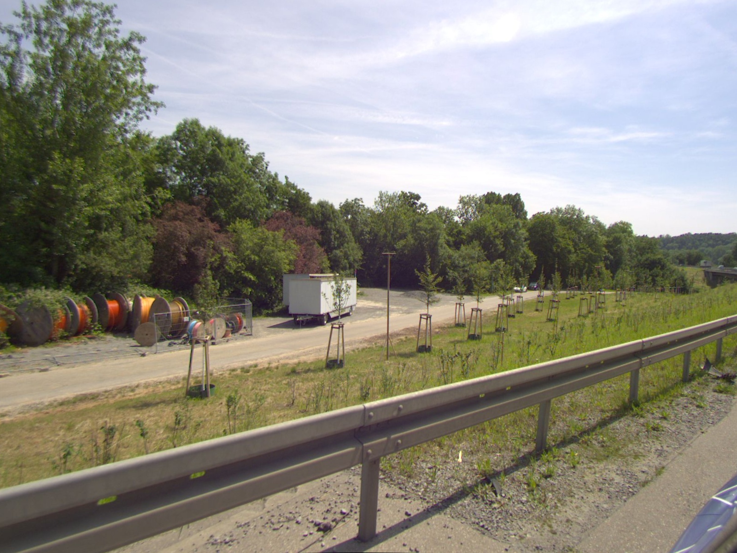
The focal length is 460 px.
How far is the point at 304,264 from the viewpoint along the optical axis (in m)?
51.7

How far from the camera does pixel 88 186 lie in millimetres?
27135

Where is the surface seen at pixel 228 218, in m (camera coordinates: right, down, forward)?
(-13.68, -5.46, 44.32)

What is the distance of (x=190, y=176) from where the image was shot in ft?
149

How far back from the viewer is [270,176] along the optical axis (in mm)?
58178

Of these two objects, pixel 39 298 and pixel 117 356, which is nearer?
pixel 117 356

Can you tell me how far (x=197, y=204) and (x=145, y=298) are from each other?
18.6 m

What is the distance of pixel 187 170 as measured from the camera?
47713 mm

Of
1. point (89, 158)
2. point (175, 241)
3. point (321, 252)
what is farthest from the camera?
point (321, 252)

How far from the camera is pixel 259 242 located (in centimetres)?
3924

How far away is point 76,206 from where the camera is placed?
28.1 meters

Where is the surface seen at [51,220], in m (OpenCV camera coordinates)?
(-20.15, -3.42, 28.61)

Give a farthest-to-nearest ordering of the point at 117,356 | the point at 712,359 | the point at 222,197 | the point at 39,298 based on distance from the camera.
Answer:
the point at 222,197 → the point at 39,298 → the point at 117,356 → the point at 712,359

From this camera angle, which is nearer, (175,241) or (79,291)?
(79,291)

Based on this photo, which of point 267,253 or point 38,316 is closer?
point 38,316

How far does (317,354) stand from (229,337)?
6.25 meters

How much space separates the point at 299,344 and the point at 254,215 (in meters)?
23.6

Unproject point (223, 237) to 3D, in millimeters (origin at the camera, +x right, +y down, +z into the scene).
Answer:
(-12568, -3256, 39406)

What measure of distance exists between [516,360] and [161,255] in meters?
27.9

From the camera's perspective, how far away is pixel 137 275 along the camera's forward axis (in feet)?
116

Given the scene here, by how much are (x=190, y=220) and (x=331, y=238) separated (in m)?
27.1

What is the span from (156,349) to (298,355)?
284 inches

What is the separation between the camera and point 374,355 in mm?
21323
